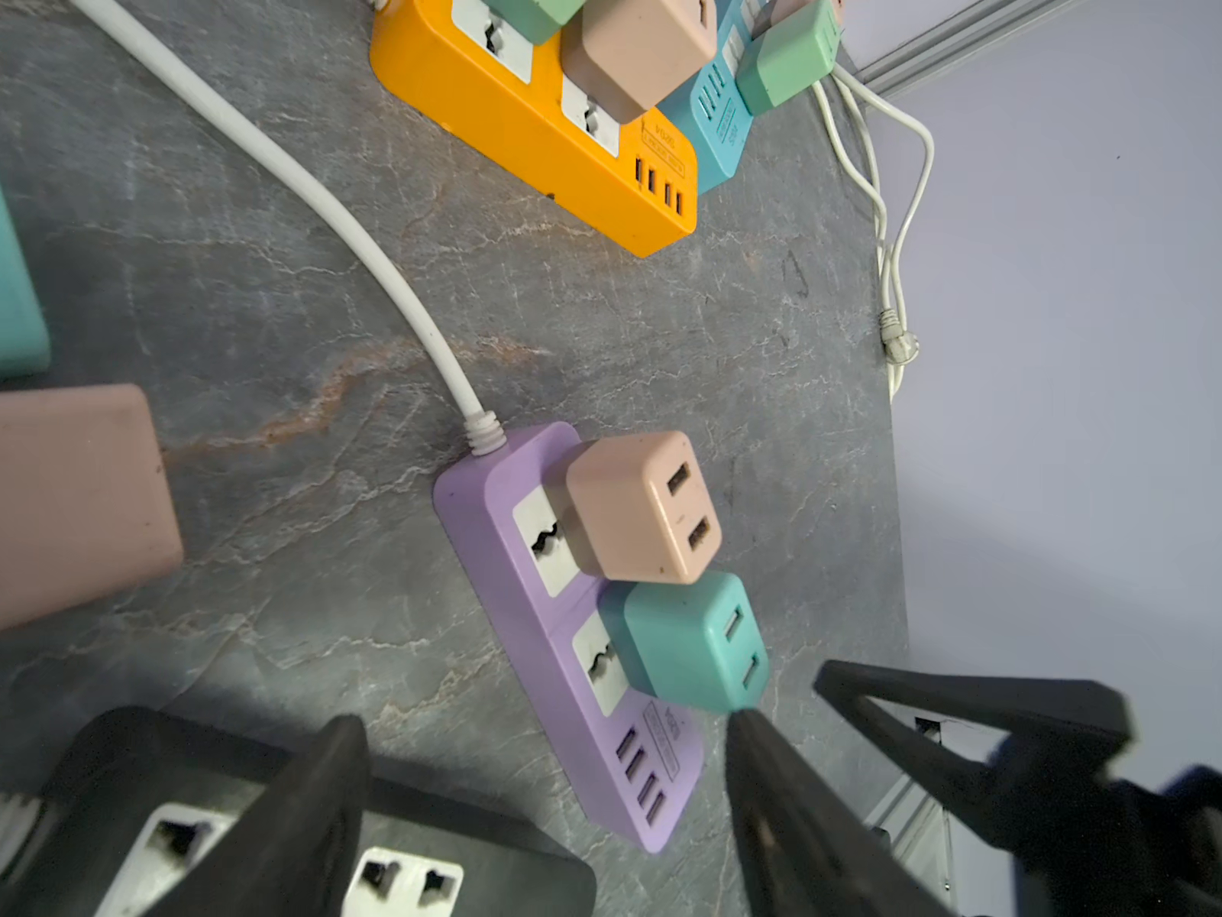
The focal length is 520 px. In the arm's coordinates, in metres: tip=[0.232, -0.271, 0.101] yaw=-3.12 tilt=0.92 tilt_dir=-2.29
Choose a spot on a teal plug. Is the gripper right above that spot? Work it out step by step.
Teal plug: at (690, 643)
Going straight down, the gripper lands at: (341, 666)
Error right in the picture ≈ 0.085 m
Error up in the picture ≈ 0.004 m
Picture right, in the arm's axes = (cos(yaw), sin(yaw)) = (cos(-3.12), sin(-3.12)) = (-1.000, -0.022)
Picture up, in the arm's axes = (-sin(yaw), cos(yaw)) = (0.022, -1.000)
Move = error right × picture right + error up × picture up = 0.085 × (-1.000, -0.022) + 0.004 × (0.022, -1.000) = (-0.085, -0.006) m
New position = tip + move = (0.232, -0.271) + (-0.085, -0.006) = (0.147, -0.277) m
Distance to move = √((-0.085)² + (-0.006)²) = 0.085 m
Lined up (within 0.02 m)? 0.085 ≥ 0.02, so no
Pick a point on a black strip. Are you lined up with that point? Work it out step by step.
Black strip: at (399, 873)
Going straight down, the gripper lands at: (341, 666)
Error right in the picture ≈ 0.006 m
Error up in the picture ≈ -0.044 m
Picture right, in the arm's axes = (cos(yaw), sin(yaw)) = (cos(-3.12), sin(-3.12)) = (-1.000, -0.022)
Picture up, in the arm's axes = (-sin(yaw), cos(yaw)) = (0.022, -1.000)
Move = error right × picture right + error up × picture up = 0.006 × (-1.000, -0.022) + (-0.044) × (0.022, -1.000) = (-0.007, 0.044) m
New position = tip + move = (0.232, -0.271) + (-0.007, 0.044) = (0.225, -0.227) m
Distance to move = √((-0.007)² + 0.044²) = 0.045 m
Lined up (within 0.02 m)? 0.045 ≥ 0.02, so no
